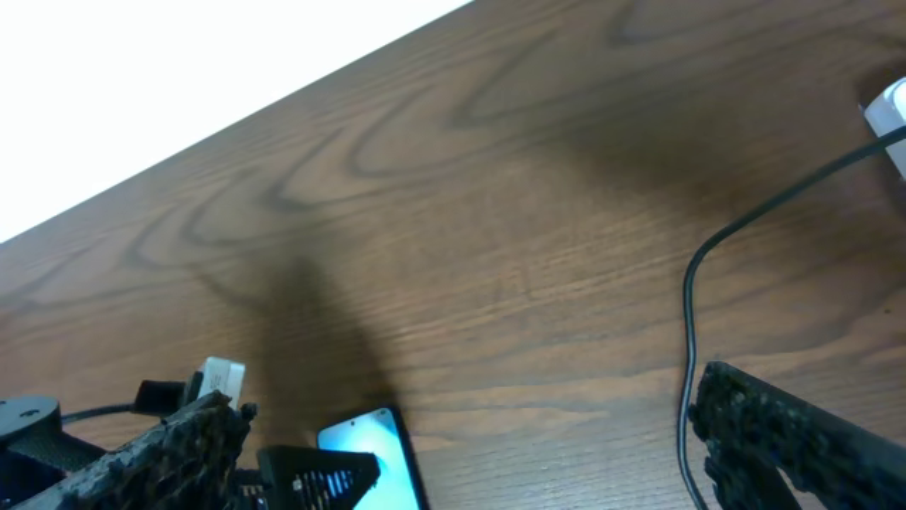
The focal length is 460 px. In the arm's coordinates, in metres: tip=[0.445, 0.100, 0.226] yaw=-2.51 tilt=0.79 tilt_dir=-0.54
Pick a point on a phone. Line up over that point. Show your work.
Phone: pixel (373, 432)
Spot straight below the gripper: (580, 400)
Error right in the picture ≈ -0.151 m
Error up in the picture ≈ -0.025 m
Picture right, in the arm's axes = (cos(yaw), sin(yaw)) = (cos(-2.51), sin(-2.51)) = (-0.807, -0.590)
Picture up, in the arm's axes = (-sin(yaw), cos(yaw)) = (0.590, -0.807)
Move = error right × picture right + error up × picture up = -0.151 × (-0.807, -0.590) + (-0.025) × (0.590, -0.807) = (0.107, 0.109) m
Goal = tip + move = (0.445, 0.100) + (0.107, 0.109) = (0.552, 0.209) m
Length of the move = √(0.107² + 0.109²) = 0.153 m
Already lined up (within 0.02 m)? 0.153 ≥ 0.02, so no
